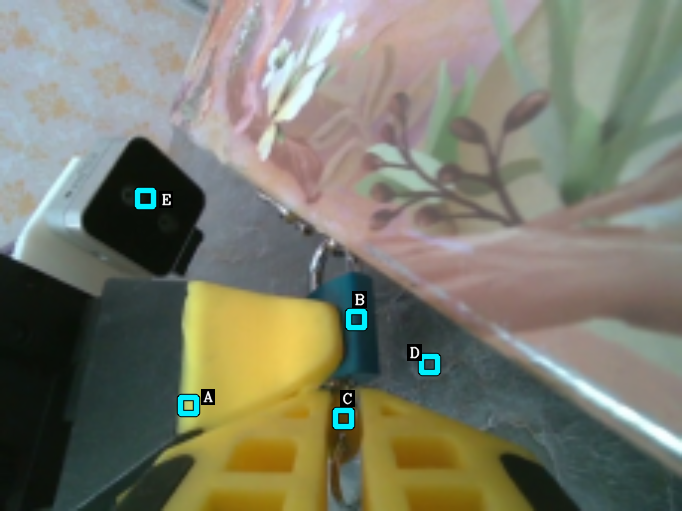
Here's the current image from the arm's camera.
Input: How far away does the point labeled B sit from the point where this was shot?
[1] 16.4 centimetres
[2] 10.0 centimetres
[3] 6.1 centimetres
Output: [2]
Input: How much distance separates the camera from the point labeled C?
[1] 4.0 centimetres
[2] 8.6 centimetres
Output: [2]
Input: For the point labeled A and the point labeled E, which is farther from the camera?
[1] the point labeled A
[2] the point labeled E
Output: [2]
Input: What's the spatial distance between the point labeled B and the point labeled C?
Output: 2.3 centimetres
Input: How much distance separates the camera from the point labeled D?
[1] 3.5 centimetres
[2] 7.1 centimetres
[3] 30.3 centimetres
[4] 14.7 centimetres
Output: [4]
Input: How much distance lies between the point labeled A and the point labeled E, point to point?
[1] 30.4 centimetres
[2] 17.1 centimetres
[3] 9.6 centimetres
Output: [3]
